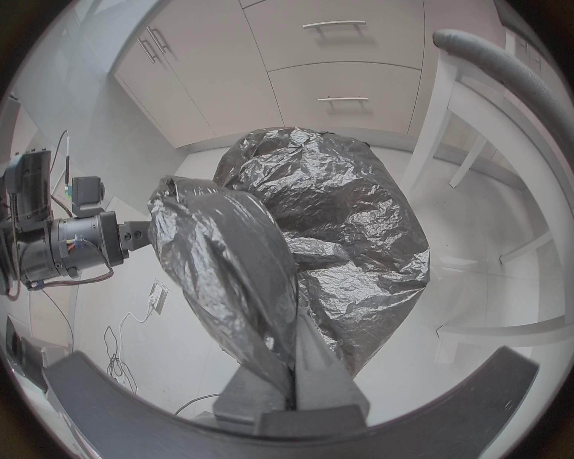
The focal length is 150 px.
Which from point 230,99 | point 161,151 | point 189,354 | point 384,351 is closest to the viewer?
point 384,351

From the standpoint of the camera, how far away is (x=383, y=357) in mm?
270

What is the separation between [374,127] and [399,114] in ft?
0.324

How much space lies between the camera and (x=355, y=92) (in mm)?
347

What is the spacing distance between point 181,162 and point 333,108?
1.008 meters

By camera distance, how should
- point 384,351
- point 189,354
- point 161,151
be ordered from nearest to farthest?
1. point 384,351
2. point 189,354
3. point 161,151

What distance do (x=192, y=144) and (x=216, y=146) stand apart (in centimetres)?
19.6

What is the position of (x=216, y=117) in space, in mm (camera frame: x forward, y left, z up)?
(562, 314, 498)

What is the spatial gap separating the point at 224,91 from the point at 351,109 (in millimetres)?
466

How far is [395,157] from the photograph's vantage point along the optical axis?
1.639ft

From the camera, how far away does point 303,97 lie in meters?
0.415

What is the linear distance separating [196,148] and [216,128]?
1.234 feet

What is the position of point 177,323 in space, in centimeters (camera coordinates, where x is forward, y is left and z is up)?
(43.0, 39.2, -33.7)

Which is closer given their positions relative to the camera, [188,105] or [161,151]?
[188,105]

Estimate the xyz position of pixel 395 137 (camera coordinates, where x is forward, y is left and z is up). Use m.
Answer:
(0.457, -0.409, 0.345)

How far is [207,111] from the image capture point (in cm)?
53.3

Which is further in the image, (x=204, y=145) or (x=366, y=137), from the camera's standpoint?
(x=204, y=145)

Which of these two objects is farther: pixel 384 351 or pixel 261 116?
pixel 261 116

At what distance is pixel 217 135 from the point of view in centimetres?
66.5

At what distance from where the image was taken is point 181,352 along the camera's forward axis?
38.2 centimetres

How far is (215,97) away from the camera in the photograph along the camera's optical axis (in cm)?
46.5

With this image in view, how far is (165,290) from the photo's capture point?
0.498m

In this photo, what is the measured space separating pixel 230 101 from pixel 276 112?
0.634ft
